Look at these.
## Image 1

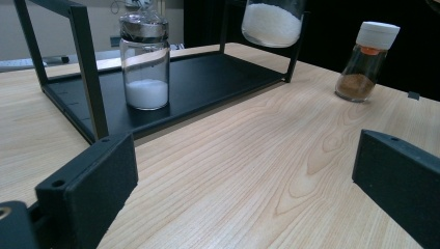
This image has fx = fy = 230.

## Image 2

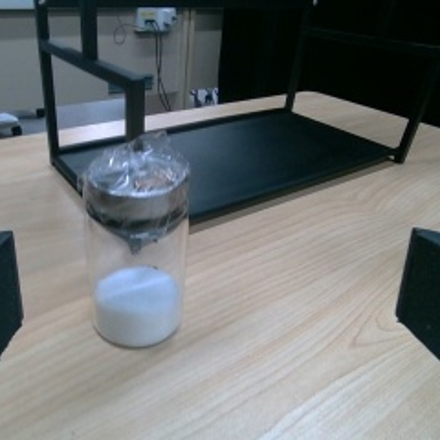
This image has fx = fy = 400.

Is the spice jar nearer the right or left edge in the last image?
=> Left
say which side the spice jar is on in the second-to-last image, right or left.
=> Right
